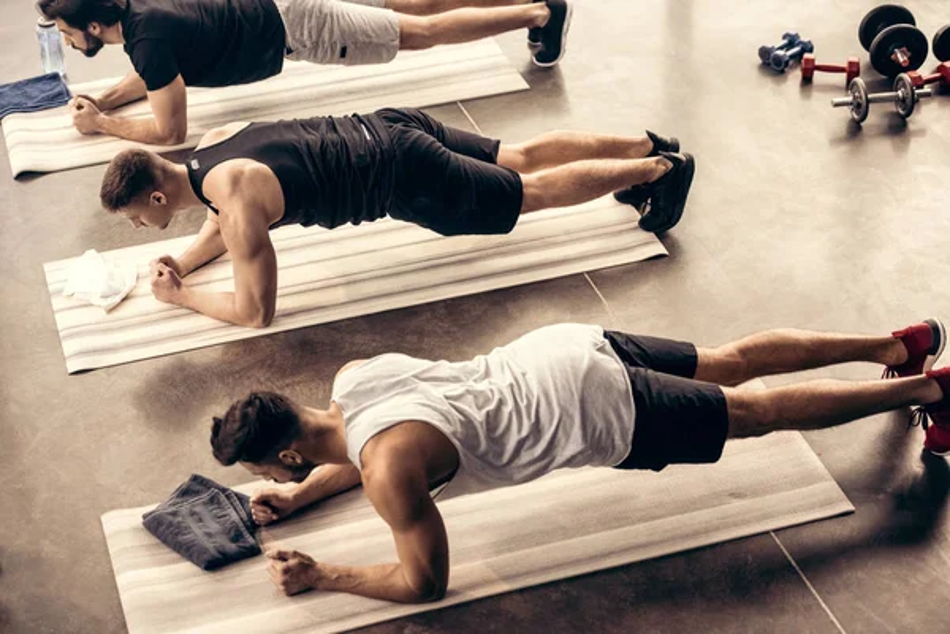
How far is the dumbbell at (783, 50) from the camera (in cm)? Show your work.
Opposite edges: (759, 58), (800, 35)
True size ≈ 20.5 cm
Apparent size = sqrt((800 - 759)^2 + (58 - 35)^2) = 47 px
Focal length ≈ 1280 px
Distance = focal length * true size / apparent size = 1280 * 20.5 / 47 = 558.3 cm
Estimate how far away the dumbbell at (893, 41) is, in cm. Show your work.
Opposite edges: (877, 6), (909, 71)
True size ≈ 30.7 cm
Apparent size = sqrt((909 - 877)^2 + (71 - 6)^2) = 72 px
Distance = focal length * true size / apparent size = 1280 * 30.7 / 72 = 545.8 cm
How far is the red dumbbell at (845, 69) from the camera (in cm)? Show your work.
Opposite edges: (800, 68), (860, 71)
True size ≈ 25.6 cm
Apparent size = sqrt((860 - 800)^2 + (71 - 68)^2) = 60 px
Distance = focal length * true size / apparent size = 1280 * 25.6 / 60 = 546.1 cm
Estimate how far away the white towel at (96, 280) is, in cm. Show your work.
Opposite edges: (69, 268), (132, 290)
True size ≈ 24.3 cm
Apparent size = sqrt((132 - 69)^2 + (290 - 268)^2) = 67 px
Distance = focal length * true size / apparent size = 1280 * 24.3 / 67 = 464.2 cm
